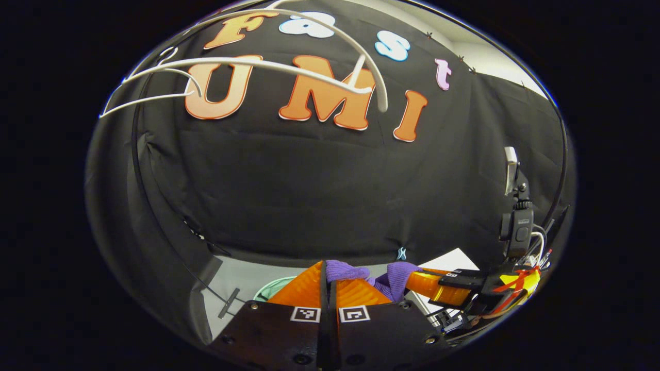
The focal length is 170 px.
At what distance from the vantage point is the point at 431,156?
0.678 meters

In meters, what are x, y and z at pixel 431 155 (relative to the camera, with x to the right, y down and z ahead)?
(0.497, -0.183, 0.677)

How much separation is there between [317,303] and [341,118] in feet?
2.128

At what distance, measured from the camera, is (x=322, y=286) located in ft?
0.321

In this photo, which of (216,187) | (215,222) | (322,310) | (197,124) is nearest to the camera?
(322,310)

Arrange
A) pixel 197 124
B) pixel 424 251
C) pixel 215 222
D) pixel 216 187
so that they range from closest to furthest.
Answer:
pixel 197 124
pixel 216 187
pixel 215 222
pixel 424 251

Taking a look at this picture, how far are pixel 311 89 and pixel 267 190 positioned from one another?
1.692 ft

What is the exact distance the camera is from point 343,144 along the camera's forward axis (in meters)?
0.649

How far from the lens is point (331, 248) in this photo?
3.310 feet

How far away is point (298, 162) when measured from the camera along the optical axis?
0.658m

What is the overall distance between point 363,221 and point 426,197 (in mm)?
393

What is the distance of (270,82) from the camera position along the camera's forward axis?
0.451 m

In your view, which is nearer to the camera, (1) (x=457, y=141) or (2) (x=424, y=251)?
(1) (x=457, y=141)

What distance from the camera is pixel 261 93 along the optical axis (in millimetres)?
468

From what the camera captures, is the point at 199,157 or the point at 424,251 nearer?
the point at 199,157

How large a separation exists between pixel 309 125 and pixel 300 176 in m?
0.245

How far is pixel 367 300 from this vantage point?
79mm

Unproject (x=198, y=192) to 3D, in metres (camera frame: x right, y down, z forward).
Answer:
(-0.698, 0.021, 0.675)

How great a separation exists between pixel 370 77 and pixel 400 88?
5.77 inches

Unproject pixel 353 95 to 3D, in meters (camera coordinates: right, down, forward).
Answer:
(0.092, -0.409, 0.536)

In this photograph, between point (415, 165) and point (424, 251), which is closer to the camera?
point (415, 165)

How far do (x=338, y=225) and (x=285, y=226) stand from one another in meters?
0.293

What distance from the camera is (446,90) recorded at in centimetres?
48.7
